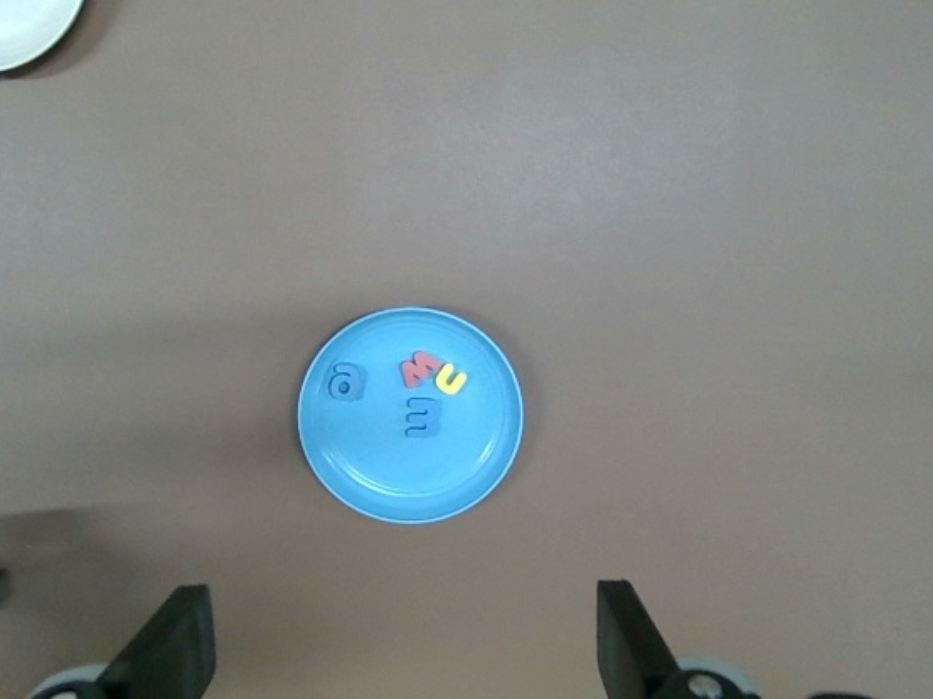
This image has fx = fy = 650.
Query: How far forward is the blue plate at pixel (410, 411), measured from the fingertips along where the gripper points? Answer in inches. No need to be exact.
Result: Something like 17in.
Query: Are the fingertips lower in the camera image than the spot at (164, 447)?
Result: Yes.
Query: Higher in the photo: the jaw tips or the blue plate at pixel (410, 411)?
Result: In the photo, the blue plate at pixel (410, 411) appears higher than the jaw tips.
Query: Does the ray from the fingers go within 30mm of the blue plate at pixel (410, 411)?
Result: No
